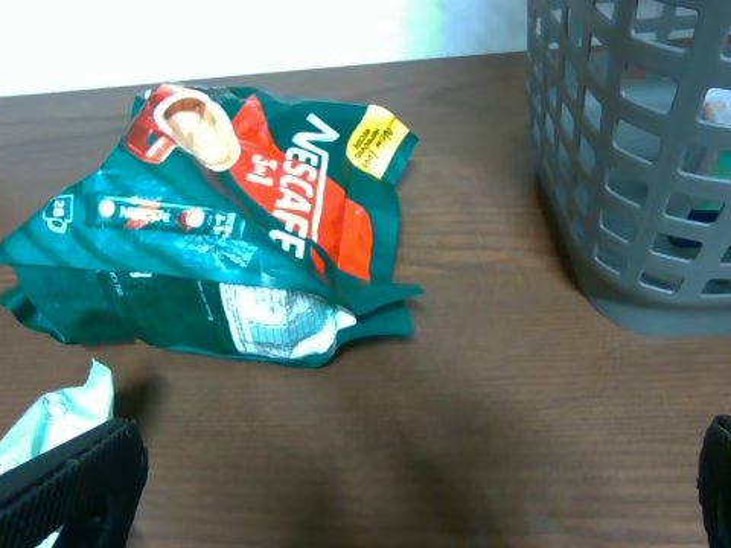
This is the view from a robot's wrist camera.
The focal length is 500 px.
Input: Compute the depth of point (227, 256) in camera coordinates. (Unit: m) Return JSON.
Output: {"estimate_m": 0.236}
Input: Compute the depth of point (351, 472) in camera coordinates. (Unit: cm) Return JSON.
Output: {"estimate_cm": 23.5}
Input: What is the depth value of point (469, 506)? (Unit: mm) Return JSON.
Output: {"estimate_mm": 219}
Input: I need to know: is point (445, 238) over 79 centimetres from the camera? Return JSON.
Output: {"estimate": false}
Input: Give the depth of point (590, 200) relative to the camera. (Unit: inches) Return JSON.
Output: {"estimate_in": 9.2}
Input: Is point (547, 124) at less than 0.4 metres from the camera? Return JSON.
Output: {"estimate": true}
